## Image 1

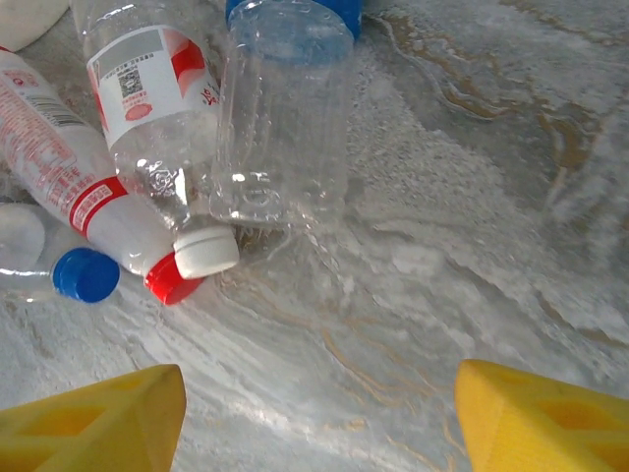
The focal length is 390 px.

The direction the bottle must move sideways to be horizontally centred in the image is right.
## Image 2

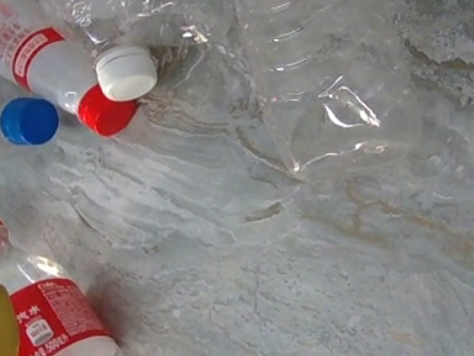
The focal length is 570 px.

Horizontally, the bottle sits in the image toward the right.
